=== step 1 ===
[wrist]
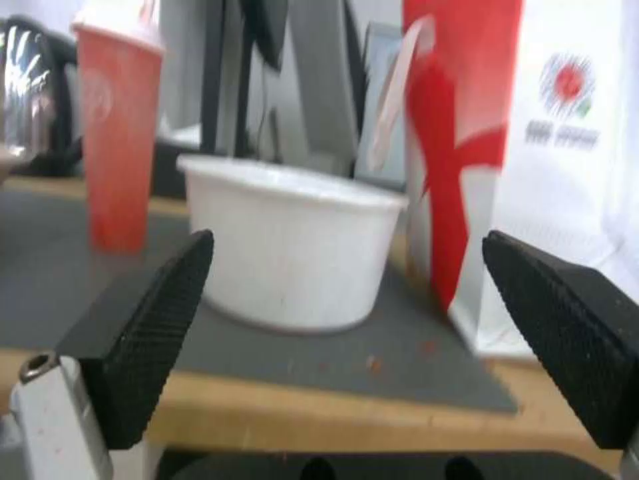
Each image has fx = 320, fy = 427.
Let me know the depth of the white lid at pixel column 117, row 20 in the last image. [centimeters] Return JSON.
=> {"estimate_cm": 32.5}
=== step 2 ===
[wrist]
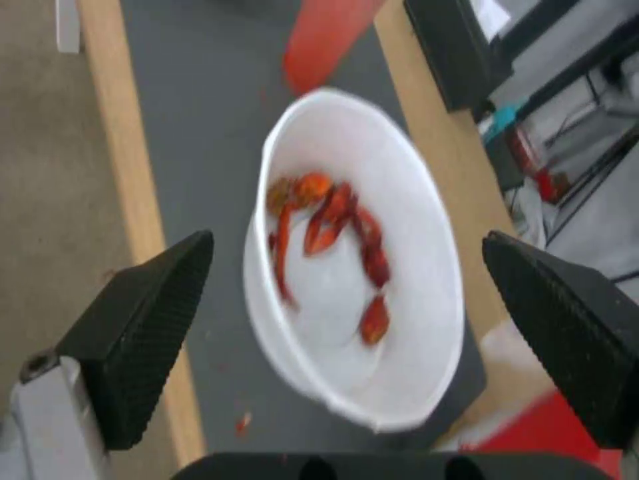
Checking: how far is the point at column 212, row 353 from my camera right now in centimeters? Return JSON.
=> {"estimate_cm": 27.8}
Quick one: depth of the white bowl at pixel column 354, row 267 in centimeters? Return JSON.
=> {"estimate_cm": 38.2}
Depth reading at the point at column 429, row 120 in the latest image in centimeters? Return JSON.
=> {"estimate_cm": 58.8}
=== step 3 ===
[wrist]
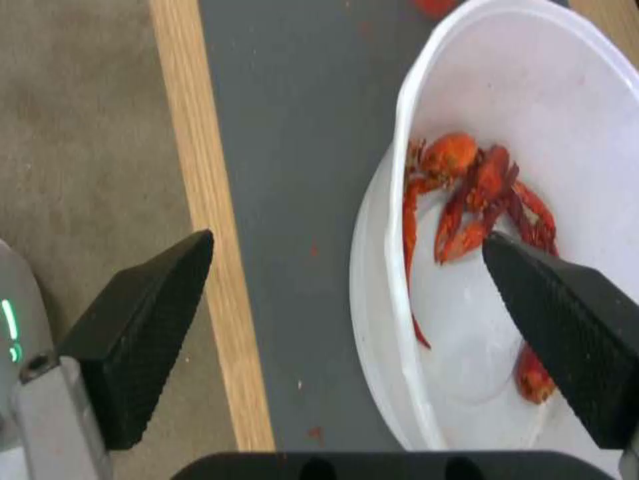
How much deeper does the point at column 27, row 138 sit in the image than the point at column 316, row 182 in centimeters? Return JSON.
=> {"estimate_cm": 63.9}
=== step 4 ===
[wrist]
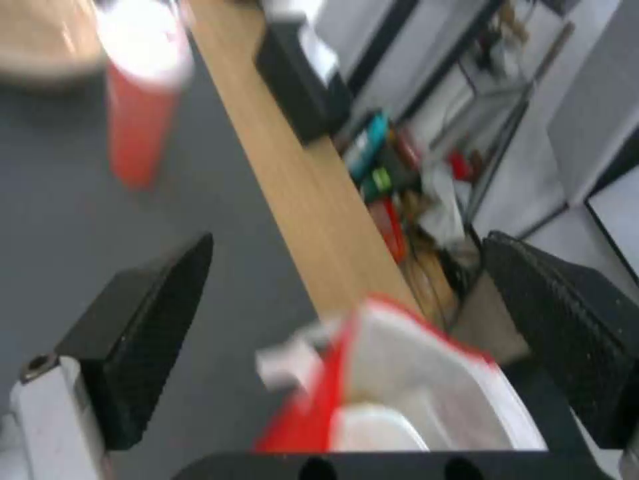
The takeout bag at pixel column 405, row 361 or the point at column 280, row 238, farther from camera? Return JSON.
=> {"estimate": "point at column 280, row 238"}
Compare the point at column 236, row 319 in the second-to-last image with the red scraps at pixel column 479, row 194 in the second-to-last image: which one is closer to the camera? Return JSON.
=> {"estimate": "point at column 236, row 319 in the second-to-last image"}
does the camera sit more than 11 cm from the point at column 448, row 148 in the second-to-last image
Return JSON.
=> {"estimate": true}
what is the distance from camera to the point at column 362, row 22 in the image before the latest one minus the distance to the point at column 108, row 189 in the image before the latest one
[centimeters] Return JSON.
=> {"estimate_cm": -64.3}
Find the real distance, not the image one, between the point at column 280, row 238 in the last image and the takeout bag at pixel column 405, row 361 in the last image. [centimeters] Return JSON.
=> {"estimate_cm": 32.9}
